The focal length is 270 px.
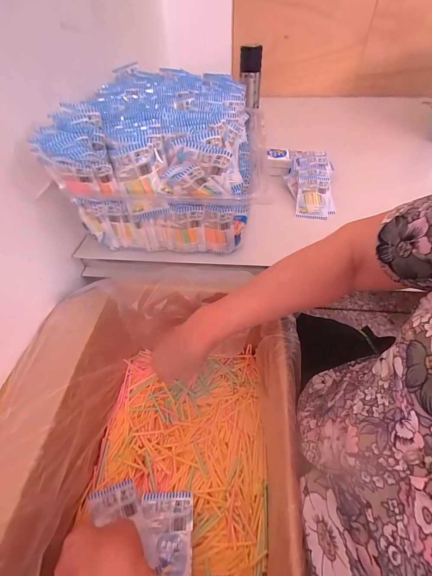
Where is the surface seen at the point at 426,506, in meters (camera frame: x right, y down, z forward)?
(0.127, 0.131, 0.165)

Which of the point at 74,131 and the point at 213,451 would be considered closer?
the point at 74,131

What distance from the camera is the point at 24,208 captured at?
0.41 meters

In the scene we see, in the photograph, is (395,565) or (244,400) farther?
(244,400)

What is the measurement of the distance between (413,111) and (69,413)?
5.589 feet

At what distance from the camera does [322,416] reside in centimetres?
29.2

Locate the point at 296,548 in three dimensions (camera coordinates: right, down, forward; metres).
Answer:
(0.068, 0.218, 0.229)

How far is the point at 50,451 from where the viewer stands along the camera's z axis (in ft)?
0.93

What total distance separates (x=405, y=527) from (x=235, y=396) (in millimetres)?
315

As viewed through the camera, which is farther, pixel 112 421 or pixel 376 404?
pixel 112 421

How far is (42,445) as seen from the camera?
28.0cm

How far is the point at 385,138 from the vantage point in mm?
1433

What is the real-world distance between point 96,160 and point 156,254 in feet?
0.62

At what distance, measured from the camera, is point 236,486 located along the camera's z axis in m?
0.39

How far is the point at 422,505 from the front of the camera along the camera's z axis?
16.6 centimetres

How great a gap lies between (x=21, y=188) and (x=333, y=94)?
4.638ft

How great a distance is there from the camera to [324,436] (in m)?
0.27

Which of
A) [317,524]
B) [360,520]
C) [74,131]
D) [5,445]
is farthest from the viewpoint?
[74,131]

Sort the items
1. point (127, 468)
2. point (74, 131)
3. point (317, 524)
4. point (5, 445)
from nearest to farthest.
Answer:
point (317, 524) < point (5, 445) < point (74, 131) < point (127, 468)

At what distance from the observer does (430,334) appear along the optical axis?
202 millimetres

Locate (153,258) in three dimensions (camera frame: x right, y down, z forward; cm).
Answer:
(-11.5, -5.5, 50.3)

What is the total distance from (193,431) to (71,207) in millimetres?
420

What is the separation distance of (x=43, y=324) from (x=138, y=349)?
184 millimetres
